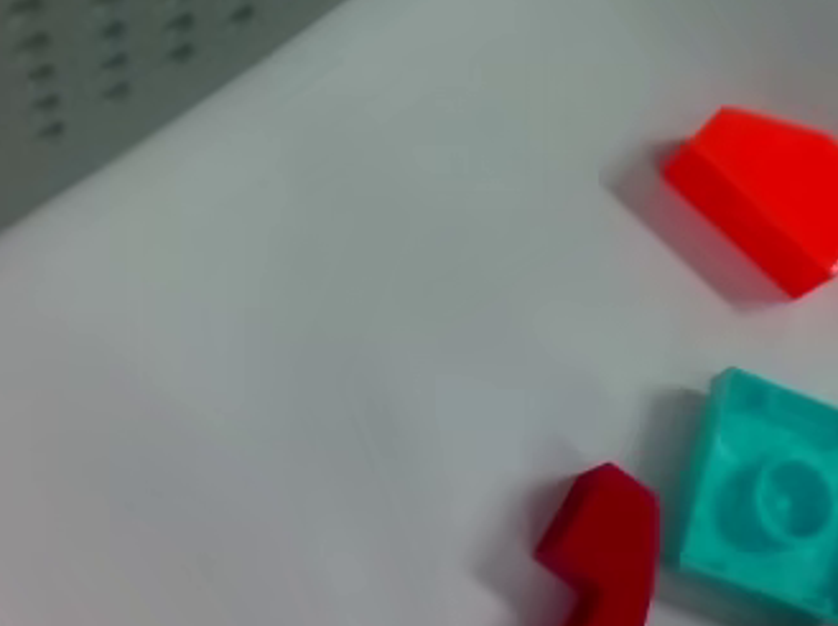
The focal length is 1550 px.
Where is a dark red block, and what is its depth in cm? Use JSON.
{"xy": [795, 197], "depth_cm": 24.8}
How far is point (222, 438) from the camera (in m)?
0.235
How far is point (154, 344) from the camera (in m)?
0.238
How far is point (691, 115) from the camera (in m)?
0.265
